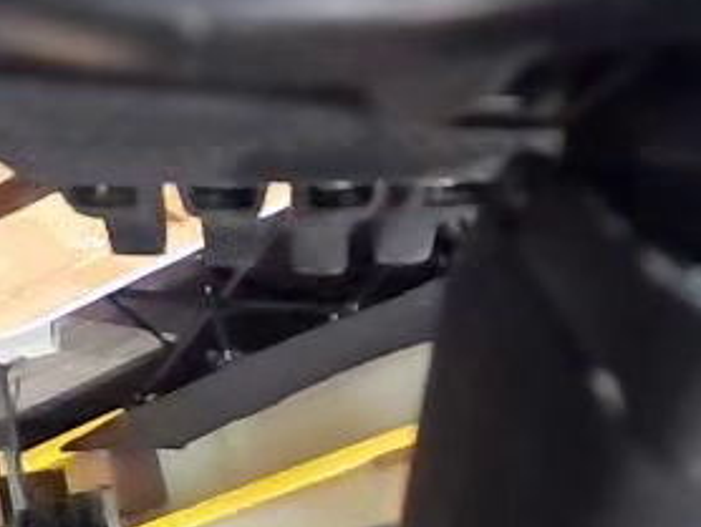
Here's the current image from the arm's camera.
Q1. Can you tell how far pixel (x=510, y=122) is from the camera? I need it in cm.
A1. I'd estimate 6.3 cm.

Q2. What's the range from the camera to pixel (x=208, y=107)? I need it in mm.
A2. Close to 61 mm.

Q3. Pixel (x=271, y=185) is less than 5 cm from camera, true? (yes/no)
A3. no

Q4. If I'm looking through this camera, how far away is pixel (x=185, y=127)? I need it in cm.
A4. Somewhere near 6.5 cm.

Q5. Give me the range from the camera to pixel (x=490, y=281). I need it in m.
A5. It's roughly 0.063 m from the lens.

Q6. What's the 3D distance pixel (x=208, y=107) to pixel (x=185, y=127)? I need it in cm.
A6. The distance is about 0.6 cm.

